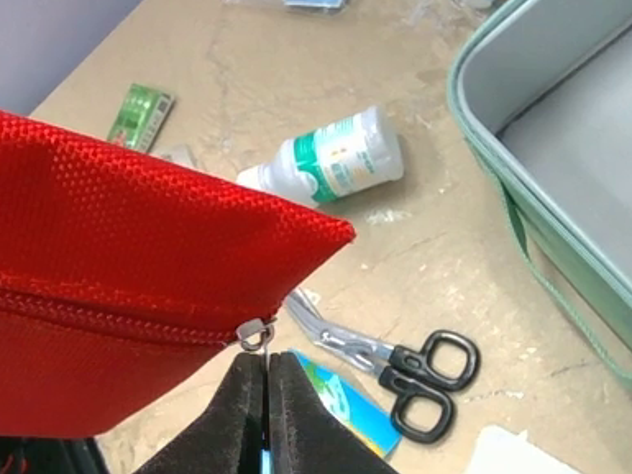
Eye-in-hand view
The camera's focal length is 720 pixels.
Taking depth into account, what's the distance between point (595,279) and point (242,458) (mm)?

260

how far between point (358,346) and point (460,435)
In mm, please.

77

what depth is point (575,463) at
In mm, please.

347

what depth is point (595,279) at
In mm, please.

312

